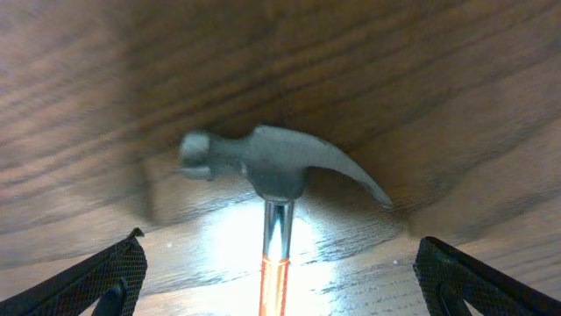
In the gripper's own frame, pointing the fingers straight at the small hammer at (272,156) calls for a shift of 2 millimetres left and 32 millimetres up.
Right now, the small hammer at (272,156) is 35 millimetres from the gripper tips.
